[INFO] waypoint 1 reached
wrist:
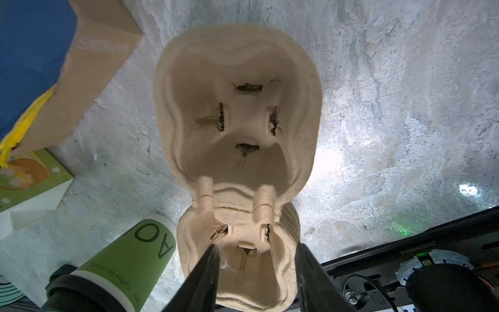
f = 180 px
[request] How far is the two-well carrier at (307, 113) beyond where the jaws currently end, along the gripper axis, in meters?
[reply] 0.038m.
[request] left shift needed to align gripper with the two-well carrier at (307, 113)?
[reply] No.
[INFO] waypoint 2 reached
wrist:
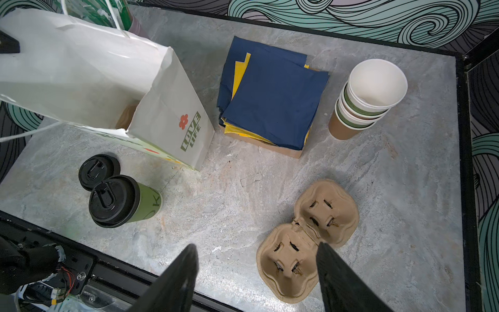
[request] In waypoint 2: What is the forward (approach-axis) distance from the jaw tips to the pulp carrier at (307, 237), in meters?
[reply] It's 0.159m.
